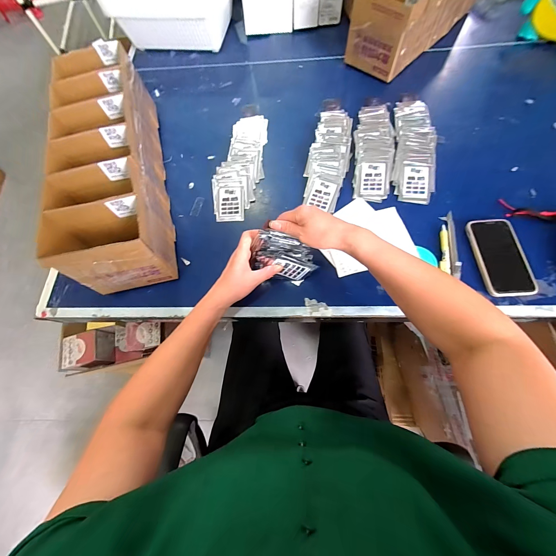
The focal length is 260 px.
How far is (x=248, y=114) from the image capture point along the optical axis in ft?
2.244

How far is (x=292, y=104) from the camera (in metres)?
0.687

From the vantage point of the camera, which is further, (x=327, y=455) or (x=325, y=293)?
(x=325, y=293)

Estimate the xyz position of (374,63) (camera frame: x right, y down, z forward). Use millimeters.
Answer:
(253, -562, 674)

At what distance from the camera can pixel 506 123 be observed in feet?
2.013

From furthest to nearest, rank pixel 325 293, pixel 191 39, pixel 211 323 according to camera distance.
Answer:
pixel 191 39, pixel 325 293, pixel 211 323

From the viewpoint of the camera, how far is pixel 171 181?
61.7cm

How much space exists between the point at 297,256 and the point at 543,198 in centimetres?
53.1

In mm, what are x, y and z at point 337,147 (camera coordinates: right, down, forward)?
(135, -294, 582)

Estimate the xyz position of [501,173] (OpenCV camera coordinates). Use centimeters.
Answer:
(48.2, -22.5, 55.6)

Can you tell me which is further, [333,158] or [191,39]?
[191,39]

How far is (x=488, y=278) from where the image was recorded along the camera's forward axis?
1.505ft

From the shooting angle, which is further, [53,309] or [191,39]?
[191,39]

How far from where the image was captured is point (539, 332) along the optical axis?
611 millimetres

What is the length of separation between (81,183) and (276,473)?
547 millimetres

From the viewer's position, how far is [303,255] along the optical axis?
17.20 inches

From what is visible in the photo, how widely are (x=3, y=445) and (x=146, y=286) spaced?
1.422 metres

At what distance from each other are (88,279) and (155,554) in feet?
1.296

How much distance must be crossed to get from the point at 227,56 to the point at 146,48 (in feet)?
0.874

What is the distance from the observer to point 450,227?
50.7cm

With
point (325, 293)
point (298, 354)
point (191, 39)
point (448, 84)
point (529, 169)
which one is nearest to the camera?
point (325, 293)

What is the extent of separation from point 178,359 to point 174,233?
0.913ft

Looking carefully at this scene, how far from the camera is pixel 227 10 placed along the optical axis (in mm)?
810
